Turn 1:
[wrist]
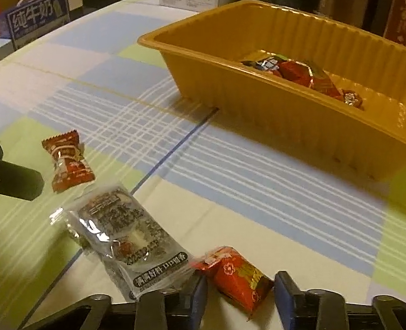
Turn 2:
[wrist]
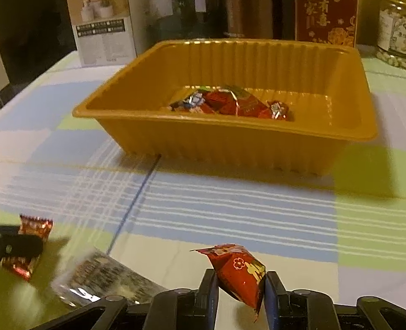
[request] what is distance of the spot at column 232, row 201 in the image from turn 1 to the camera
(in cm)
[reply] 21.0cm
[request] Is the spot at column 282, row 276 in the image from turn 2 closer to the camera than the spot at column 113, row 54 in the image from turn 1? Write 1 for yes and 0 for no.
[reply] 1
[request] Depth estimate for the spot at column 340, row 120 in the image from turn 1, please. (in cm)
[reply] 19.7cm
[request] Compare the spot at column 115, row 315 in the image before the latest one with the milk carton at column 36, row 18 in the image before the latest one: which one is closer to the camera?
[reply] the spot at column 115, row 315 in the image before the latest one
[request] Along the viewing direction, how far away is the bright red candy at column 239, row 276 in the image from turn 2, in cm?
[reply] 12.7cm
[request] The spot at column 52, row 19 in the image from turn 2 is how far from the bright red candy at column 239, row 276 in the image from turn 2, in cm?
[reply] 86.5cm
